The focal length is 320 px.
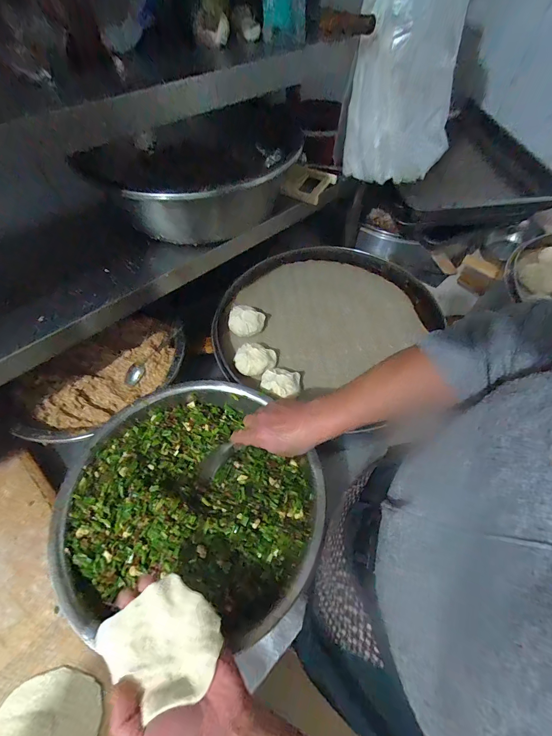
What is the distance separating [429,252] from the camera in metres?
0.960

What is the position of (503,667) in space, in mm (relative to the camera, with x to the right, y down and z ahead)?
(124, 163, 174)

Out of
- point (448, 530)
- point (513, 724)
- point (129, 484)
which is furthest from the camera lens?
point (129, 484)

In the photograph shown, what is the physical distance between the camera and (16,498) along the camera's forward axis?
0.563 m

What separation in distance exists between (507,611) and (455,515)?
7.5 cm

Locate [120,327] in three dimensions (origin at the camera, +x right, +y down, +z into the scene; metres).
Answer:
(-0.328, -0.085, 0.677)

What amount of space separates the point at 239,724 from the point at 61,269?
0.657 metres

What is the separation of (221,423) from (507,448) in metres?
0.459

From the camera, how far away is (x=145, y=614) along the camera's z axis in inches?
13.01

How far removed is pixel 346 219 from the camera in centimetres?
89.8

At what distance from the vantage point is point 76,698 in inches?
16.45

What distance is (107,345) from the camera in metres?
0.670

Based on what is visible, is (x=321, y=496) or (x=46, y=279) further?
(x=46, y=279)

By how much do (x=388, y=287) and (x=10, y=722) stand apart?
1006 mm

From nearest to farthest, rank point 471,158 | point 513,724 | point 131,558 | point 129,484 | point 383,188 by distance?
point 513,724 → point 131,558 → point 129,484 → point 383,188 → point 471,158

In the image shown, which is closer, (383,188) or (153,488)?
(153,488)

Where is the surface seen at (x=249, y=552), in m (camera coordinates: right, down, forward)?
(-0.037, 0.256, 0.445)

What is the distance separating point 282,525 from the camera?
476 millimetres

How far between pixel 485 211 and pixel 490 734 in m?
0.946

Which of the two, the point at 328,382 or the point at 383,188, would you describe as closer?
the point at 328,382

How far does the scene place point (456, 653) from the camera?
0.204 meters

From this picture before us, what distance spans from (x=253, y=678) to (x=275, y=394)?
42.2cm

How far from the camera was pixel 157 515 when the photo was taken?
0.472 metres
